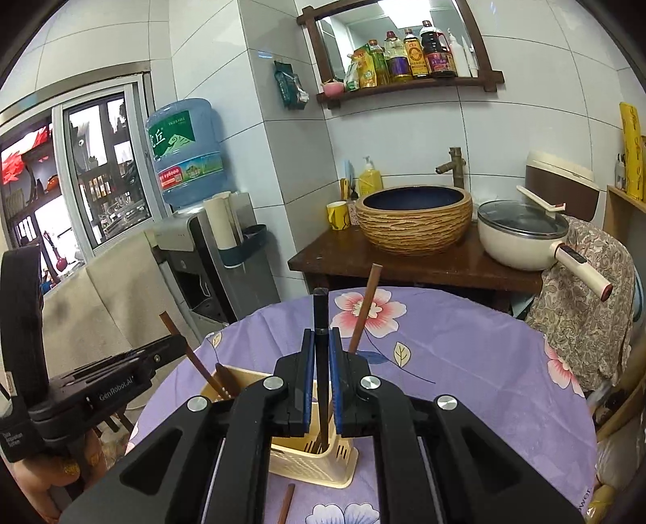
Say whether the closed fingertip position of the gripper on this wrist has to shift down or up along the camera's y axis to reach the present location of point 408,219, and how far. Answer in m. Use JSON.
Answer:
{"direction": "up", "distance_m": 0.173}

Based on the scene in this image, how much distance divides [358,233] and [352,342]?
0.793 metres

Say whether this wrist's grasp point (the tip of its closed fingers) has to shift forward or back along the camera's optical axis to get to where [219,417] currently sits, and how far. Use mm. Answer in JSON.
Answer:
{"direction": "back", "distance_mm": 65}

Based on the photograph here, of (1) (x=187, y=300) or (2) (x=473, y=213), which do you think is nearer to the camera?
(2) (x=473, y=213)

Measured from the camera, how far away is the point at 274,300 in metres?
1.077

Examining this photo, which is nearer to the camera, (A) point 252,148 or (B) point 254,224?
(A) point 252,148

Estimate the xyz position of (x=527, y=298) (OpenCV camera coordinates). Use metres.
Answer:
(0.550, 0.072, 0.495)

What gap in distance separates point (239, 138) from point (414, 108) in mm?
680

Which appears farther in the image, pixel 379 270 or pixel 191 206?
pixel 191 206

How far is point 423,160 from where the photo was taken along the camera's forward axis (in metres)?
0.868

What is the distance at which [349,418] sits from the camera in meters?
0.063

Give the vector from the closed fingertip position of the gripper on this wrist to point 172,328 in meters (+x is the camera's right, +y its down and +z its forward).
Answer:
(-0.128, 0.011, 0.049)

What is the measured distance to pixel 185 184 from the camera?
0.702 m

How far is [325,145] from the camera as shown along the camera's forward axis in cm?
99.4

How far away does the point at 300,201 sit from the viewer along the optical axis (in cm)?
89.2

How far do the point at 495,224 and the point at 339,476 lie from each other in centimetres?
59.1

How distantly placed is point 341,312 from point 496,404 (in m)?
0.354

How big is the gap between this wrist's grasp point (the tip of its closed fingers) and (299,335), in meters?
0.368

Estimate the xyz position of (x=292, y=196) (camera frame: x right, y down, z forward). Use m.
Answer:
(-0.106, -0.270, 0.853)

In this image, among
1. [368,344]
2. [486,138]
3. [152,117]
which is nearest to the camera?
[368,344]

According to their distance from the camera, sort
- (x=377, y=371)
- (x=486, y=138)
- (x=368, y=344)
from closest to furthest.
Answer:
(x=377, y=371)
(x=368, y=344)
(x=486, y=138)

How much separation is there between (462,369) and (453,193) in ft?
2.094

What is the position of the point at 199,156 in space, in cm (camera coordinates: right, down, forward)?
(-41.0, -38.8, 69.0)

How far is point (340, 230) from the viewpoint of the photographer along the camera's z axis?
3.337 ft

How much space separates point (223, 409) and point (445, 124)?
3.427 ft

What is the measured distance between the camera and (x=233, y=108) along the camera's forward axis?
27.63 inches

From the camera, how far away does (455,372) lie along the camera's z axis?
1.054 feet
